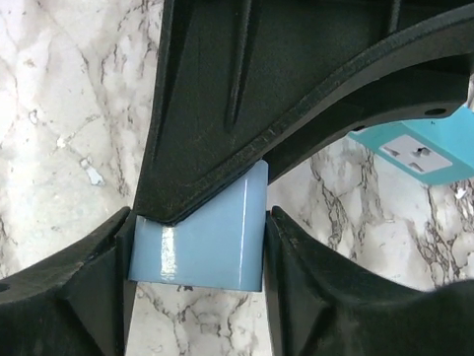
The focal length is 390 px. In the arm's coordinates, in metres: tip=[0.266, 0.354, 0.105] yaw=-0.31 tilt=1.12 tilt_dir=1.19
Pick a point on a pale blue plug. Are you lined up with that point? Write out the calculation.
Pale blue plug: pixel (212, 249)
Spot straight below the gripper: (203, 217)
Gap right in the image: about 0.000 m
Gap up in the image: about -0.013 m
Image right, in the arm's axes = (cos(yaw), sin(yaw)) = (cos(-0.31), sin(-0.31)) = (0.952, -0.305)
Image up, in the arm's axes = (-sin(yaw), cos(yaw)) = (0.305, 0.952)
Move = gap right * image right + gap up * image up = 0.000 * (0.952, -0.305) + (-0.013) * (0.305, 0.952) = (-0.004, -0.012) m
New position = tip + move = (0.266, 0.354) + (-0.004, -0.012) = (0.262, 0.342) m
Length of the move = sqrt((-0.004)^2 + (-0.012)^2) = 0.013 m
Lined up (within 0.02 m)? 0.013 < 0.02, so yes
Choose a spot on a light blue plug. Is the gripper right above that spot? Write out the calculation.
Light blue plug: pixel (442, 151)
Spot straight below the gripper: (203, 217)
Gap right in the image: about 0.141 m
Gap up in the image: about 0.043 m
Image right, in the arm's axes = (cos(yaw), sin(yaw)) = (cos(-0.31), sin(-0.31)) = (0.952, -0.305)
Image up, in the arm's axes = (-sin(yaw), cos(yaw)) = (0.305, 0.952)
Move = gap right * image right + gap up * image up = 0.141 * (0.952, -0.305) + 0.043 * (0.305, 0.952) = (0.147, -0.002) m
New position = tip + move = (0.266, 0.354) + (0.147, -0.002) = (0.413, 0.352) m
Length of the move = sqrt(0.147^2 + (-0.002)^2) = 0.147 m
Lined up (within 0.02 m)? 0.147 >= 0.02, so no
